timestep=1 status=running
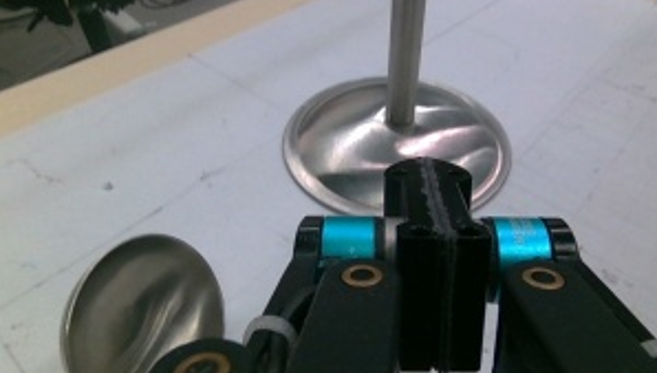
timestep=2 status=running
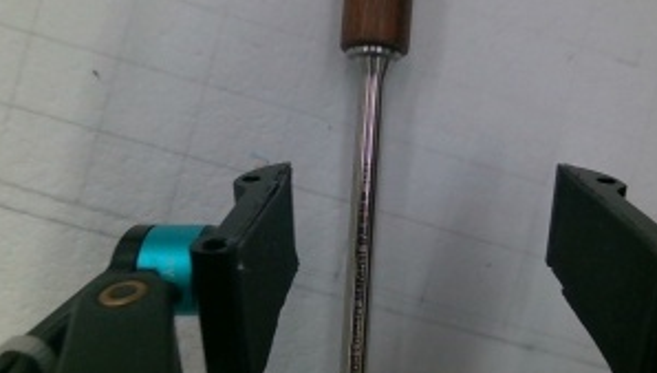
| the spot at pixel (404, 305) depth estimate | 129mm |
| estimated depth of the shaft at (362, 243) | 124mm |
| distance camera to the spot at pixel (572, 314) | 126mm |
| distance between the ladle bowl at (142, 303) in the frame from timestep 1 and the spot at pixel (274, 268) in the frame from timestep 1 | 70mm |
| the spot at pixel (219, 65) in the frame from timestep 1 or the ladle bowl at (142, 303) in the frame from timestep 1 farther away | the spot at pixel (219, 65) in the frame from timestep 1 |
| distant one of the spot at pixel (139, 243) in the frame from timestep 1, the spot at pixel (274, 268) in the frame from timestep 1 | the spot at pixel (274, 268) in the frame from timestep 1 |
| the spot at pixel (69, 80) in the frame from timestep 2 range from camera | 132mm |
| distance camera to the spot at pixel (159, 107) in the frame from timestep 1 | 351mm |
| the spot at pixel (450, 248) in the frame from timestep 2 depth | 128mm |
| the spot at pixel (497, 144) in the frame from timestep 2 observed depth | 126mm |
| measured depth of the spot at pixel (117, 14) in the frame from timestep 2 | 131mm |
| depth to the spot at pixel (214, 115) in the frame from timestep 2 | 130mm |
